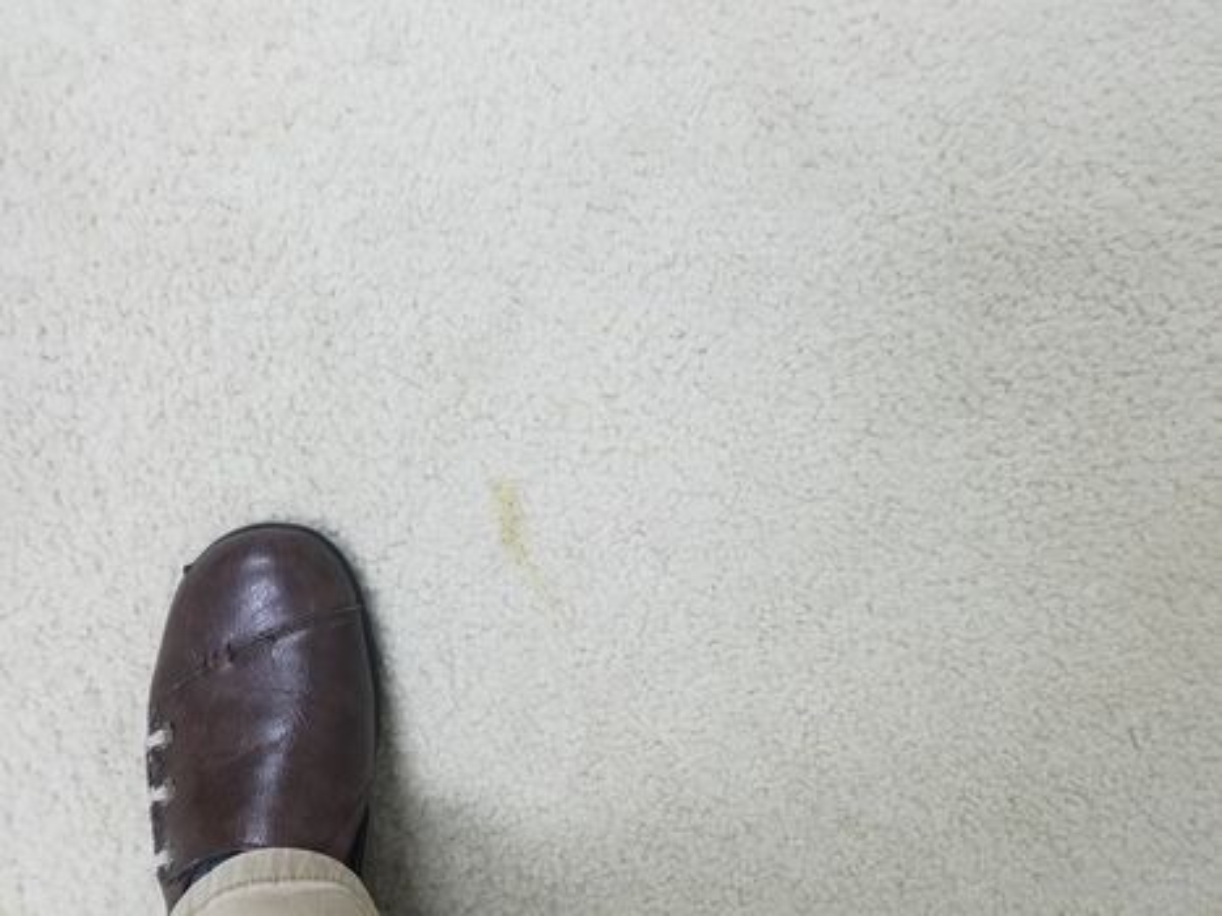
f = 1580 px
1. Tell me if the spot at pixel column 446, row 19 is nearer to the camera than 38 inches. True or false?
true
2. What depth would a depth sensor at the camera report for the shoe upper in inches?
29 inches
3. How far does the spot at pixel column 417, row 438 lie from the point of view of this shot in inches?
29 inches
